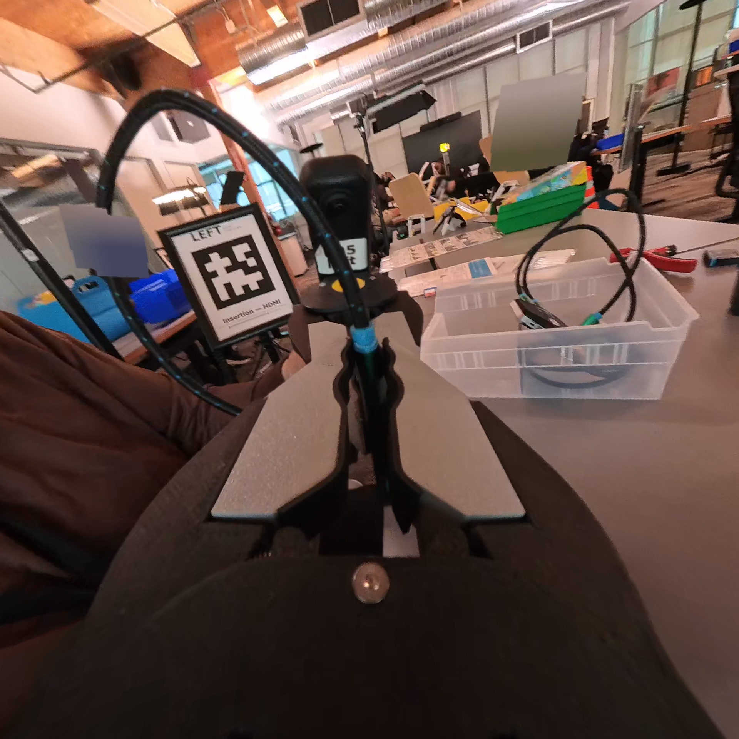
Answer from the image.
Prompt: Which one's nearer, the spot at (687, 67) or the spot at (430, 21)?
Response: spot at (687, 67)

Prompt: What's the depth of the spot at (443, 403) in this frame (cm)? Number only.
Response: 9.4

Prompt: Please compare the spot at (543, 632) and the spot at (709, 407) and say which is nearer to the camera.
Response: spot at (543, 632)

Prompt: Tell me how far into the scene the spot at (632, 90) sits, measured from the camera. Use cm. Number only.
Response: 127.4

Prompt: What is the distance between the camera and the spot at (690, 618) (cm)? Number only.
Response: 19.1

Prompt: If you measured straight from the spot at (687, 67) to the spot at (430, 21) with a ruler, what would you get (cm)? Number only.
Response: 360.7

